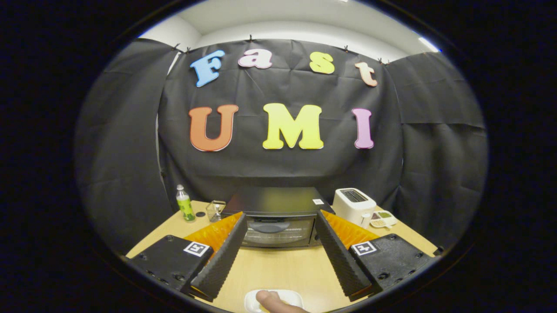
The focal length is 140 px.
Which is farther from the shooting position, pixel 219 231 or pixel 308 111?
pixel 308 111

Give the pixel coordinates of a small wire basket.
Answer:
[215, 210]

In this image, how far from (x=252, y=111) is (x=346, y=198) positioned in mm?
718

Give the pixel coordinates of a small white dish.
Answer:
(251, 301)

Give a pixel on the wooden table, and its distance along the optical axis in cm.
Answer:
(283, 264), 33.0 cm

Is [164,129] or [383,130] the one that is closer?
[164,129]

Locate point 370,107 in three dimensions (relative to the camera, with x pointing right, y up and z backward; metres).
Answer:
(0.638, 0.455, -0.802)

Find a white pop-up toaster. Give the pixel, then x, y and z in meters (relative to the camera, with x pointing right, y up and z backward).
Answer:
(353,203), at (0.265, -0.174, -0.454)

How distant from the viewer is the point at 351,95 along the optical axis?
2.633 feet

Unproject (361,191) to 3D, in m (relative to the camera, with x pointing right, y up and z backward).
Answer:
(0.556, -0.228, -0.858)

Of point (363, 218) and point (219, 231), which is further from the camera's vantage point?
point (363, 218)

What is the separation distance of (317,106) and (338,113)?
0.147 m

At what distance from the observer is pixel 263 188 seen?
1.827 ft

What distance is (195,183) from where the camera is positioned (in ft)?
2.413

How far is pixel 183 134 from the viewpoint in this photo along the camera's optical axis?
71.1cm

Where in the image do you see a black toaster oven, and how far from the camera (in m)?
[276,216], 0.350 m

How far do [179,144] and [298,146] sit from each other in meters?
0.732

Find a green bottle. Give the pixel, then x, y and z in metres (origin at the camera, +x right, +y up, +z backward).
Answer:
(185, 203), at (-0.405, -0.199, -0.474)

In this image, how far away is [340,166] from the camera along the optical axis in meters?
0.804

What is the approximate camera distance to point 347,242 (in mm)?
79

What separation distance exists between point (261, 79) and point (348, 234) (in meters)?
0.965

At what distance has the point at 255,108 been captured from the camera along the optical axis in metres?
0.780

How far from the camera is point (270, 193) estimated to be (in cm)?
51.1
